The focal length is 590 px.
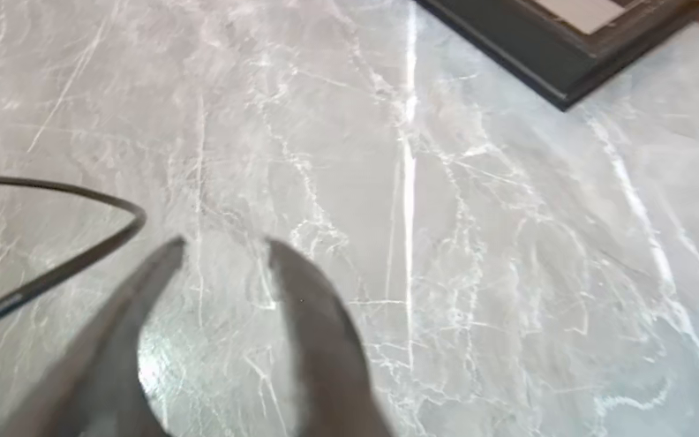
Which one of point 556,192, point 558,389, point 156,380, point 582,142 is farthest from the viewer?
point 582,142

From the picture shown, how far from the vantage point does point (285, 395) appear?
0.866 feet

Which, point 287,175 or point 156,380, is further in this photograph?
point 287,175

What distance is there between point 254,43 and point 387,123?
0.104 m

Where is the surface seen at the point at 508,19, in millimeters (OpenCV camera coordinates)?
(92, -113, 397)

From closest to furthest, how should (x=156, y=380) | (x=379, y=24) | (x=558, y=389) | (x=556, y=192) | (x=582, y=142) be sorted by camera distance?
(x=156, y=380)
(x=558, y=389)
(x=556, y=192)
(x=582, y=142)
(x=379, y=24)

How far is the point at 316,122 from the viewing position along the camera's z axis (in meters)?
0.361

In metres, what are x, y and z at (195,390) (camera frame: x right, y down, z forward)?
(-0.071, 0.073, 0.257)

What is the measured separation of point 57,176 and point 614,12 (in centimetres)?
33.5

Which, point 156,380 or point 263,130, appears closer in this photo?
point 156,380

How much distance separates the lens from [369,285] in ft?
0.995

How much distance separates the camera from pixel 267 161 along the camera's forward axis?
33.8 cm

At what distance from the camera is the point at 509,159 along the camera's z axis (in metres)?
0.365

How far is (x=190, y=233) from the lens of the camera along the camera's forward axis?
30.4 centimetres

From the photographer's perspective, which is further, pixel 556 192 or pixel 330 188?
pixel 556 192

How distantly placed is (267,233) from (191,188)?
0.165 feet

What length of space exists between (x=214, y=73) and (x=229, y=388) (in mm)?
197

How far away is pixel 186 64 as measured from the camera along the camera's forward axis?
37.4cm

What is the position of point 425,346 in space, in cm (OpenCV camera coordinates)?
(3.3, 5.7, 28.9)

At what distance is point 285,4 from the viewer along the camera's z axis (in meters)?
0.420

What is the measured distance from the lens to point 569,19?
0.381 metres

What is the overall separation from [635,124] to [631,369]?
0.509 ft

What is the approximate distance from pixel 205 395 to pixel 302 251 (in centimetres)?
8.6
